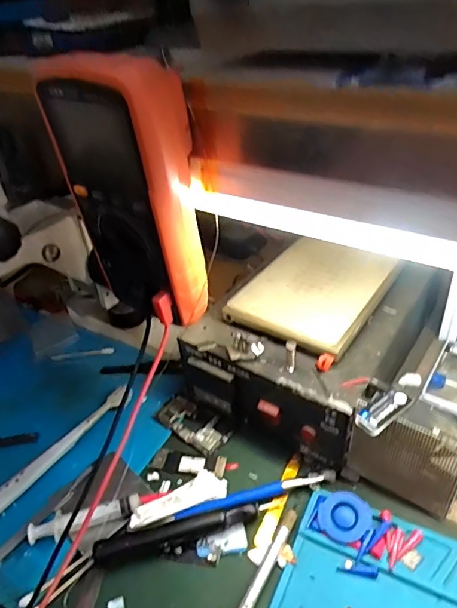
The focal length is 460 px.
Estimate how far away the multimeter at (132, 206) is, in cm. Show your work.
Endpoints: (110, 55), (177, 324)
Physical size ~ 18.4 cm
Size in the image = sqrt((177 - 110)**2 + (324 - 55)**2) = 277 px
Distance = focal length * physical size / size in the image = 460 * 18.4 / 277 = 30.6 cm
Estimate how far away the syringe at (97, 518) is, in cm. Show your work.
Endpoints: (27, 537), (138, 505)
Physical size ~ 9.1 cm
Size in the image = sqrt((138 - 27)**2 + (537 - 505)**2) = 116 px
Distance = focal length * physical size / size in the image = 460 * 9.1 / 116 = 36.1 cm
